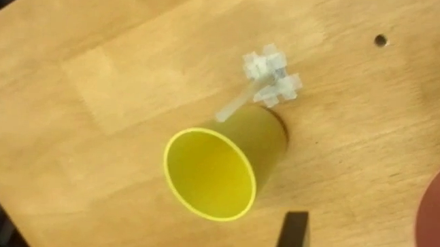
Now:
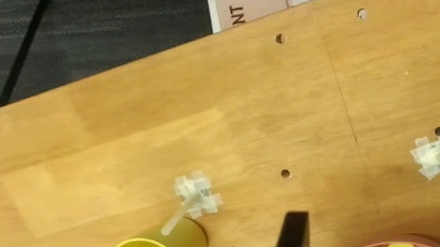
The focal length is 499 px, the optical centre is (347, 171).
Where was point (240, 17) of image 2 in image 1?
out of view
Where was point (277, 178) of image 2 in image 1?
[370, 48]
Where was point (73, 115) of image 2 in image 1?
out of view
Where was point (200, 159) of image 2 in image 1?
[272, 27]
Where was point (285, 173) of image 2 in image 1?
[380, 40]
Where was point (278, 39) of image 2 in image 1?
out of view
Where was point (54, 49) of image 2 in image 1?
out of view
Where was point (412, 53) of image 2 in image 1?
out of view
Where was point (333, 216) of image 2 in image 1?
out of view
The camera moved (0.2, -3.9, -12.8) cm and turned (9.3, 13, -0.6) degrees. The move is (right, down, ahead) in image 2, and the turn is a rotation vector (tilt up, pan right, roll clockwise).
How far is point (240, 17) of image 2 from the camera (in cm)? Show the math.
In image 1: out of view, so can't triangulate
Estimated depth ≈ 105.0 cm
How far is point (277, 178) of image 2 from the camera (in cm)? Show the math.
In image 1: (370, 48)
Lens distortion: small
Corrected for the turn = (370, 48) rotated by (-9.3, -13, 0.6) degrees = (257, 130)
Disparity in y = 130 - 178 = -48 px
Pixels from centre = 130 - 171 = -41 px
Depth = (focal length · move down - pixels from centre · move ahead) / disparity = (499 · (-3.9) - (-41) · (-12.8)) / (-48) = (-1946.1 - 524.8) / (-48) = -2470.9 / (-48) = 51.5 cm
